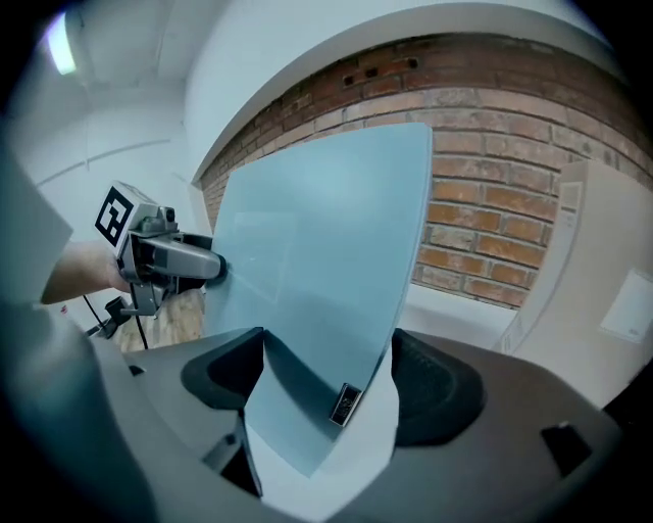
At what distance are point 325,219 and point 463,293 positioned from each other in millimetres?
485

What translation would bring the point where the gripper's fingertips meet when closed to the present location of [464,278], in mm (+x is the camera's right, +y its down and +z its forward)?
(377, 4, 227)

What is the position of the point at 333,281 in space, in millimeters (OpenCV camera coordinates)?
(3, 11, 70)

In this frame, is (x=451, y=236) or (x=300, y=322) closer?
(x=300, y=322)

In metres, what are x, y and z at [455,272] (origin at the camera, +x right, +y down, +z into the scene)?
(0.346, 0.041, 0.346)

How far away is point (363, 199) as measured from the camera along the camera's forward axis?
6.5 centimetres

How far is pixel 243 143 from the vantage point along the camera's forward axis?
28.84 inches

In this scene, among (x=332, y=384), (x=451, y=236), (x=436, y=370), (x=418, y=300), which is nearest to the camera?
(x=436, y=370)

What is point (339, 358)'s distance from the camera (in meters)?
0.063

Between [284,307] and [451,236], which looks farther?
[451,236]

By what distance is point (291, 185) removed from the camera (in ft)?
0.298

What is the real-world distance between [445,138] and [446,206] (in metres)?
0.166

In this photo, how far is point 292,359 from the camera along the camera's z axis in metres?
0.075

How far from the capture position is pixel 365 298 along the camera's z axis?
0.062 m

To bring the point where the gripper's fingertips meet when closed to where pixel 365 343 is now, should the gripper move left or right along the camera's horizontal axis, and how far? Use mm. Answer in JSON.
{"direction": "right", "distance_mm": 23}

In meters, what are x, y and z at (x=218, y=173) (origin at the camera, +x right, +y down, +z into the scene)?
(-0.950, -0.737, 1.096)

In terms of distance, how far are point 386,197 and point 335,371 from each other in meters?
0.082

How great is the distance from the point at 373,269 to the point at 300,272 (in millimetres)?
38

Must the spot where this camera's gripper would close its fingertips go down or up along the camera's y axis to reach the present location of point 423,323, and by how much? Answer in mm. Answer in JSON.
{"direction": "down", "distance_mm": 101}

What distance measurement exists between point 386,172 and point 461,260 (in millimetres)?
423

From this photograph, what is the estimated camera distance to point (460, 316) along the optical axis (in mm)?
296

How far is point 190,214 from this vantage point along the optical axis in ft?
5.582

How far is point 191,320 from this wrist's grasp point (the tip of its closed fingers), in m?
2.817

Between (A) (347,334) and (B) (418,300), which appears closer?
(A) (347,334)

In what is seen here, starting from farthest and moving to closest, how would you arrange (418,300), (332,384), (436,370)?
(418,300) → (332,384) → (436,370)

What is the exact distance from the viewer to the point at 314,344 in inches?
2.77

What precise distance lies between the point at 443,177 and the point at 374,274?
0.398 meters
